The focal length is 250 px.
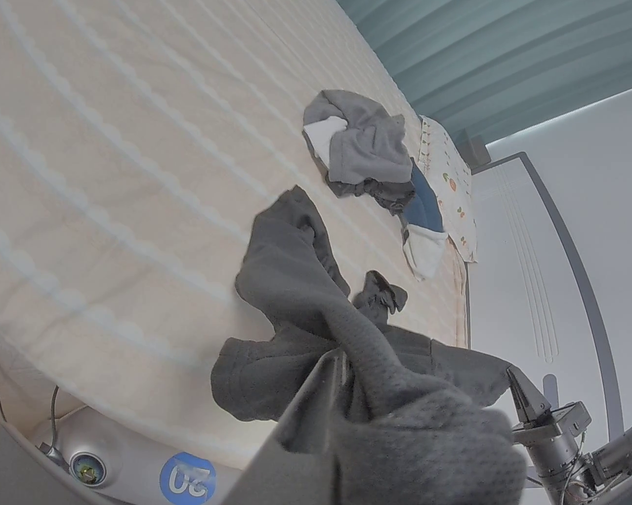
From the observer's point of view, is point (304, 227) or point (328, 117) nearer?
point (304, 227)

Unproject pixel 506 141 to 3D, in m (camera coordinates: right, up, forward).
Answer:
(1.208, 0.695, 1.241)

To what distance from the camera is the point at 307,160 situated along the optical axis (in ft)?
1.405

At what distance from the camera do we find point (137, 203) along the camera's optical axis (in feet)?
0.749

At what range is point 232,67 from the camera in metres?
0.342

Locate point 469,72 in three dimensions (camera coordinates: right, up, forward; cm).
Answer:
(88.5, 105.4, 109.1)

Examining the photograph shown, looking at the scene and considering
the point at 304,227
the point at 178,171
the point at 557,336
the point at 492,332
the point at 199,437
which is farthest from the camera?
the point at 492,332

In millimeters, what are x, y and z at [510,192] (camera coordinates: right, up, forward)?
(919, 270, 964)

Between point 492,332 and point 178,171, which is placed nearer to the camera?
point 178,171

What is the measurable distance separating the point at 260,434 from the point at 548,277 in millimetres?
930

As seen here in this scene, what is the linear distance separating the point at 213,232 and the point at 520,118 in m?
1.862

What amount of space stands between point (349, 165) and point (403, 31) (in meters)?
1.331

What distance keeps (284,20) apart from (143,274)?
25.73 inches

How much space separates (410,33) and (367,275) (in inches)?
57.17

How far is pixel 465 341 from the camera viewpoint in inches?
29.06

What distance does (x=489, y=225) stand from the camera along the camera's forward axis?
3.135ft

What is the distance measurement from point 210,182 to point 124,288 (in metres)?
0.153

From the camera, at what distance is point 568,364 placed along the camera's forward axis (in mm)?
460

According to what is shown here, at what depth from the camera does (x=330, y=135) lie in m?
0.426

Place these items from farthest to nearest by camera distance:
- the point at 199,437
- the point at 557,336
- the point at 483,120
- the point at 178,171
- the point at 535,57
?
1. the point at 483,120
2. the point at 535,57
3. the point at 557,336
4. the point at 178,171
5. the point at 199,437

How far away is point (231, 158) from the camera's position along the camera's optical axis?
0.319m

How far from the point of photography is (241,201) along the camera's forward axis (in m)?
0.319
